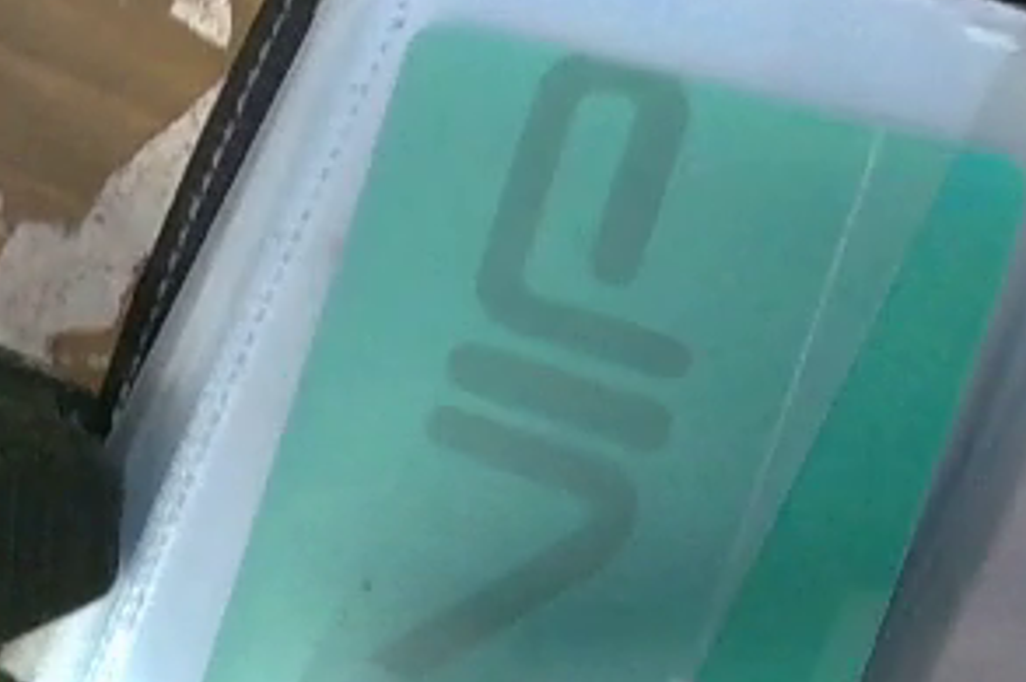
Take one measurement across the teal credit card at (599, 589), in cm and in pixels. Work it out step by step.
Real size ≈ 5.4 cm
Edges: (268, 479), (856, 675)
Size in the image = √((856 − 268)² + (675 − 479)²) = 620 px
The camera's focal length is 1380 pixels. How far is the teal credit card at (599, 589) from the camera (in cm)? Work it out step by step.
Depth = focal length × real size / size in the image = 1380 × 5.4 / 620 = 12.0 cm
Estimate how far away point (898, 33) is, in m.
0.11
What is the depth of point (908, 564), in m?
0.10
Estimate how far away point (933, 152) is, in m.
0.10
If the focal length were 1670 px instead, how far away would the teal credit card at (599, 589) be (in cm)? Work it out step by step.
Depth = focal length × real size / size in the image = 1670 × 5.4 / 620 = 14.5 cm
